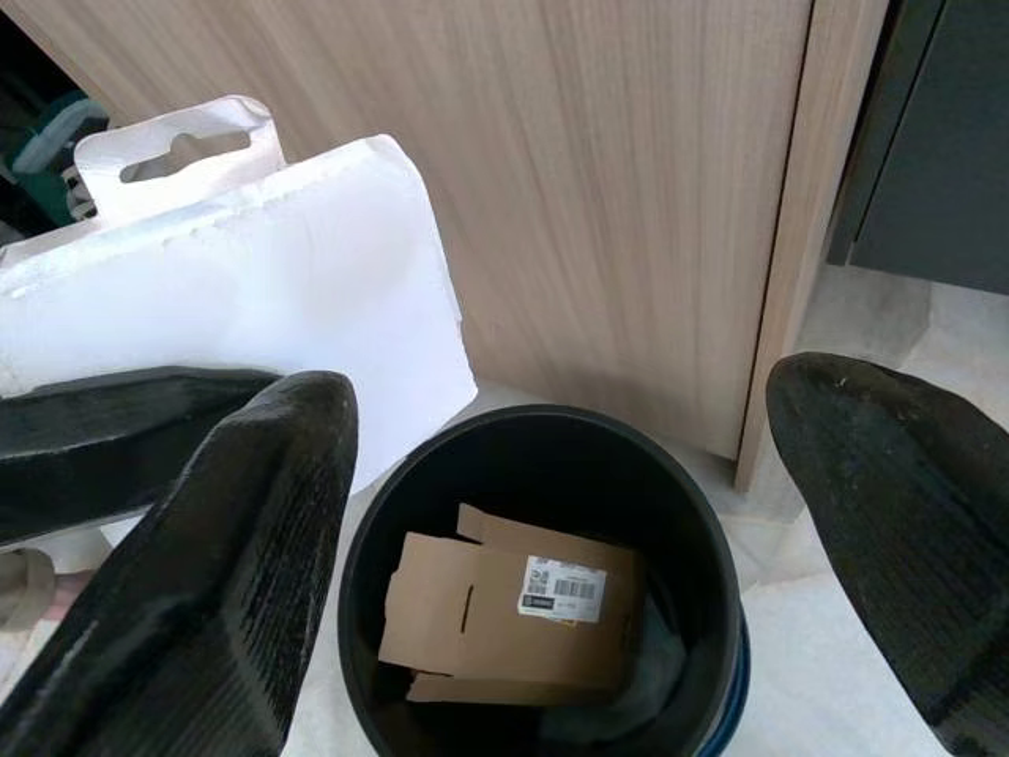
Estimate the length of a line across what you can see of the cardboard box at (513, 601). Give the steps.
Real span ≈ 15.4 cm
Edges: (500, 703), (524, 526)
Span in the image = sqrt((524 - 500)^2 + (703 - 526)^2) = 179 px
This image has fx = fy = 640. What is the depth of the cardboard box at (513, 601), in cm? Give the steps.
Depth = focal length * real span / span in the image = 640 * 15.4 / 179 = 55.1 cm
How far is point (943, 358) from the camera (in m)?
0.716
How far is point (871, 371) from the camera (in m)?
0.080
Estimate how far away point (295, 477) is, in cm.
6.9
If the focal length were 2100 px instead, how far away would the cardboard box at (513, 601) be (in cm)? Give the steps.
Depth = focal length * real span / span in the image = 2100 * 15.4 / 179 = 180.7 cm
